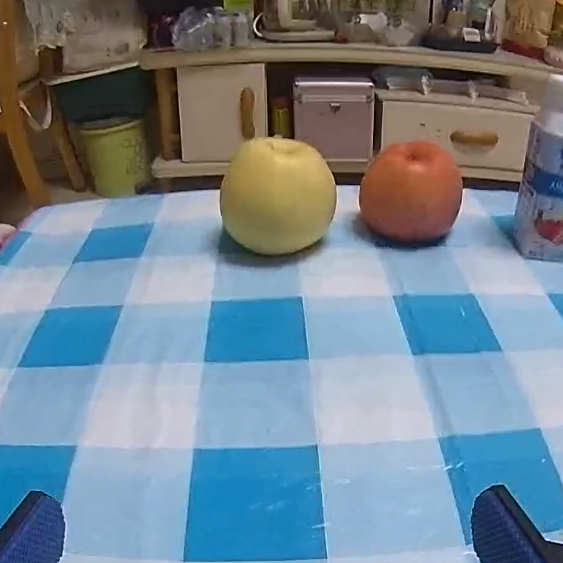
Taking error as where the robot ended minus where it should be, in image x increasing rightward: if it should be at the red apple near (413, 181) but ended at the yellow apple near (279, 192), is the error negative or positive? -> negative
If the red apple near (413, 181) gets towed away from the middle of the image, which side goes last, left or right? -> left
